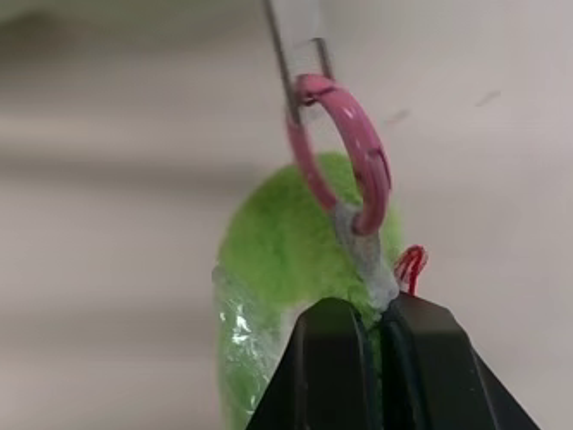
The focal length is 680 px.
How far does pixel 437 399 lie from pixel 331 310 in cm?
2.0

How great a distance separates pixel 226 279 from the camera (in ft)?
0.385

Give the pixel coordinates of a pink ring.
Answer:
(343, 150)

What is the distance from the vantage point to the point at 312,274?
4.14 inches

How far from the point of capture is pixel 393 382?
78 millimetres

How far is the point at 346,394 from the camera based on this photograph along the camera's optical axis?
70 mm

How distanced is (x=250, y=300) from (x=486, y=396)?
48 mm

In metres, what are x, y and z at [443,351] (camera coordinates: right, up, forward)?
(0.018, -0.016, 0.076)

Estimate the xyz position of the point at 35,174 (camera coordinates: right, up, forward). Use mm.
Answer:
(-63, 10, 172)

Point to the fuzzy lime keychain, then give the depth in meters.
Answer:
(272,296), 0.108 meters

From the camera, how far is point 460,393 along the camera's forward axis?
0.233ft

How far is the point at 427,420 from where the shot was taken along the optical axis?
68 millimetres

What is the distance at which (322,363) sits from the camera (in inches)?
2.92

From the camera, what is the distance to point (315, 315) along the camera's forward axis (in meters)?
0.084
